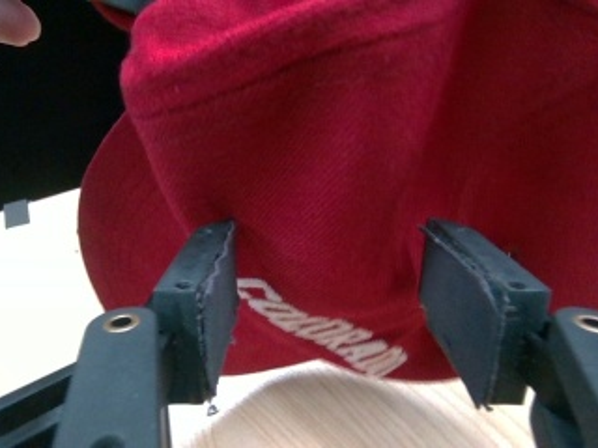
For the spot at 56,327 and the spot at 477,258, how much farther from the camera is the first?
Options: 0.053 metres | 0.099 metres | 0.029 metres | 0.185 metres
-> 0.185 metres
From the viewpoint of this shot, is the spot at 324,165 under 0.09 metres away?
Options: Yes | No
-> No
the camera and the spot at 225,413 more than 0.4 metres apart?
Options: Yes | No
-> No
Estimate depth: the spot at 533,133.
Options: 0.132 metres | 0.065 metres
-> 0.132 metres
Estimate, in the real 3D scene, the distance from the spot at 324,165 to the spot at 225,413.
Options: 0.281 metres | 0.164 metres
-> 0.164 metres
